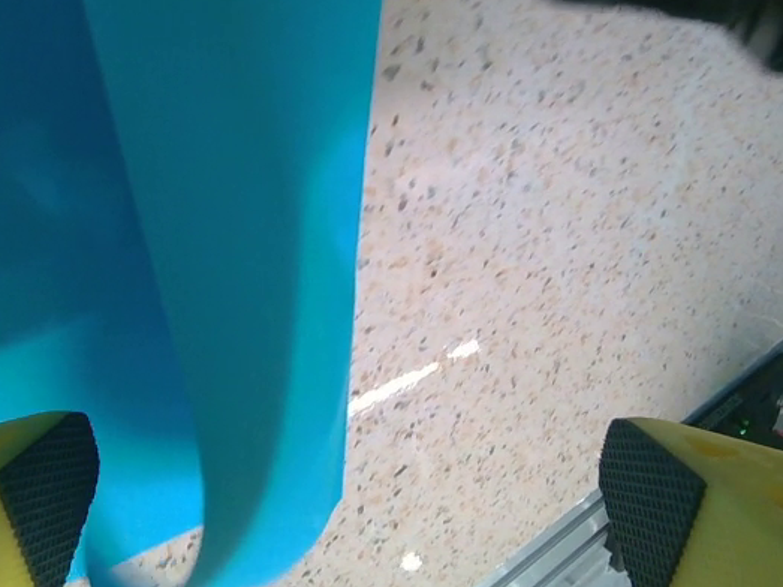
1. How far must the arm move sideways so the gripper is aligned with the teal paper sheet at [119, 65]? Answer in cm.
4.1 left
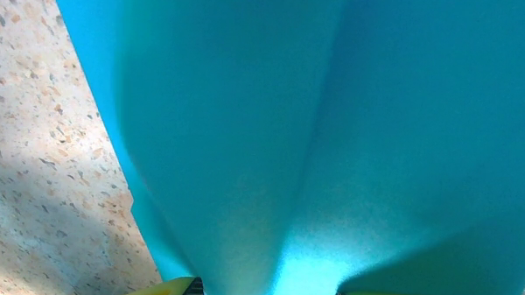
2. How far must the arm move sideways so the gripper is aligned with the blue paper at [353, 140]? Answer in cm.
1.3 right
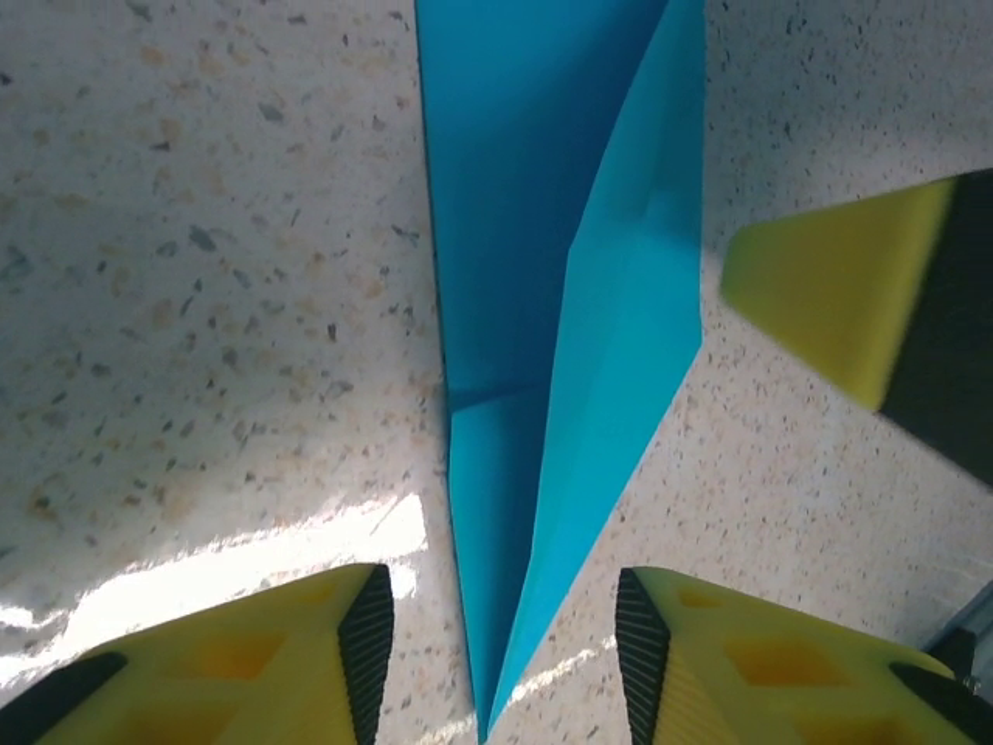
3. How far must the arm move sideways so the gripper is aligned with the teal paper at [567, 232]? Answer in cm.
1.5 right
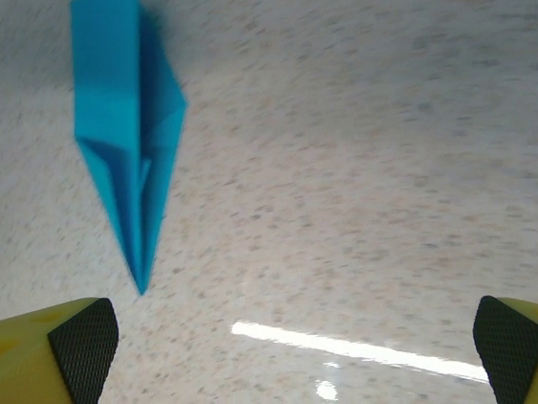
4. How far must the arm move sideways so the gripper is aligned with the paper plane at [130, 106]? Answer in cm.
10.2 left
